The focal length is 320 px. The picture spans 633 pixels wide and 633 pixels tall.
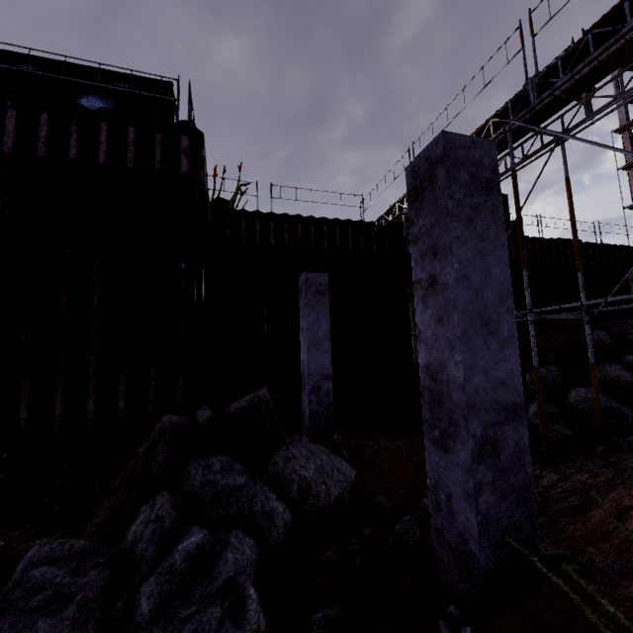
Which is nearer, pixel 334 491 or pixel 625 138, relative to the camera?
pixel 334 491

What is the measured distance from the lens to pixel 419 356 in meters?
3.15

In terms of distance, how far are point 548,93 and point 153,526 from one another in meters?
8.76

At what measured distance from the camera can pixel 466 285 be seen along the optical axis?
2.70 metres

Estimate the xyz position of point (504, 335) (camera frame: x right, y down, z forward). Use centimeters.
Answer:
(164, 17, 275)

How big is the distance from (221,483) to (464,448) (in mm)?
2645

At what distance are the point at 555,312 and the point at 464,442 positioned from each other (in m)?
15.9

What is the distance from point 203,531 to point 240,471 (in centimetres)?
96

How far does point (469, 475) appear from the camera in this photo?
252cm

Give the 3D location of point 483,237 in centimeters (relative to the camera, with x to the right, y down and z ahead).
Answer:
(148, -70, 281)

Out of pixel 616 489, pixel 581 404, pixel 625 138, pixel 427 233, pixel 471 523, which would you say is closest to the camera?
pixel 471 523

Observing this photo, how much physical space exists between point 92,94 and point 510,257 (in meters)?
16.5

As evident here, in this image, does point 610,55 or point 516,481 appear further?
point 610,55

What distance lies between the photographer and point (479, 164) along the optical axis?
291cm

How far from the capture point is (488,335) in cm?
270

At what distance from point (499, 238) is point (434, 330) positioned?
101 cm

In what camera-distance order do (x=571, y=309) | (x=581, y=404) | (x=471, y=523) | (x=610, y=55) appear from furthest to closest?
(x=571, y=309) > (x=581, y=404) > (x=610, y=55) > (x=471, y=523)

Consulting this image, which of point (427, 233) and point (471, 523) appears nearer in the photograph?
point (471, 523)

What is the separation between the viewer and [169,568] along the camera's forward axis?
2.60 meters

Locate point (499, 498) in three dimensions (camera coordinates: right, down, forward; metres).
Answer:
(1.47, 1.46, 2.53)

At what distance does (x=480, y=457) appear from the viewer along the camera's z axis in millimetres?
2527

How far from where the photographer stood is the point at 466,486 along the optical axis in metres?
2.55

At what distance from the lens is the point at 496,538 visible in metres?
2.48
